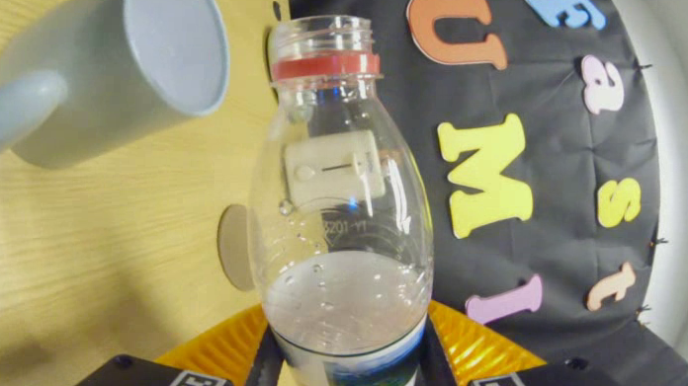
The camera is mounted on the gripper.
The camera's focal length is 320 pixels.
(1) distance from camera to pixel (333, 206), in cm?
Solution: It's 8.8 centimeters away.
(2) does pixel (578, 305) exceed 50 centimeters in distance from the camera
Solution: yes
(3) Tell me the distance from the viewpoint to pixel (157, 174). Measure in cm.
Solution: 25.9 centimeters, roughly.
